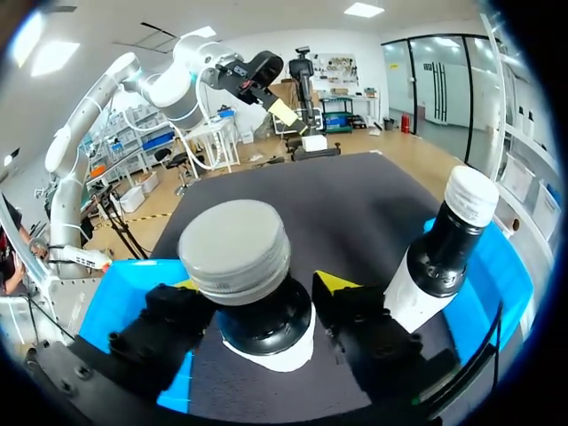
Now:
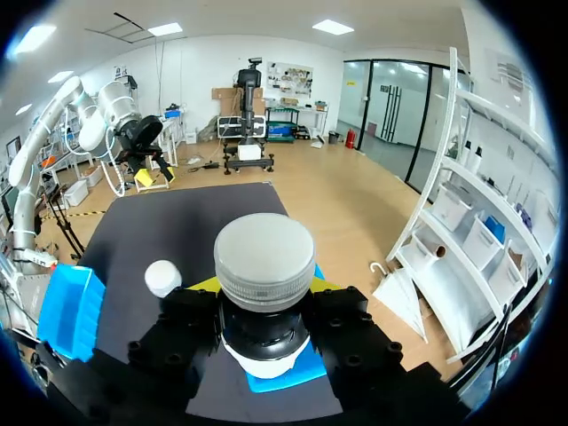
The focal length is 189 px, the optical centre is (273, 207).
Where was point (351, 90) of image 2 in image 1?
[396, 73]
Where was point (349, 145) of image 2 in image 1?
[405, 130]
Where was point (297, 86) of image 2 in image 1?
[344, 75]
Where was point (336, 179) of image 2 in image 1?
[403, 164]
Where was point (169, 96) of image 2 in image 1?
[217, 99]
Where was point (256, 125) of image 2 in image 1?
[315, 116]
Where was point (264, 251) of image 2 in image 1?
moved
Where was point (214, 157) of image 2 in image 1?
[277, 152]
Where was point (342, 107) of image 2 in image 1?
[390, 92]
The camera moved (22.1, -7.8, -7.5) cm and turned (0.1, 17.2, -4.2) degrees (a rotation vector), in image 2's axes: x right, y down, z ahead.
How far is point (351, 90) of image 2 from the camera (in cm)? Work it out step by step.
Match in image 1: (396, 73)
Lens distortion: too large to triangulate
Depth by eye ~ 368.5 cm
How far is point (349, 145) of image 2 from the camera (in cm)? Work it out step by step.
Match in image 1: (405, 130)
Lens distortion: too large to triangulate
Depth by eye ~ 404.1 cm
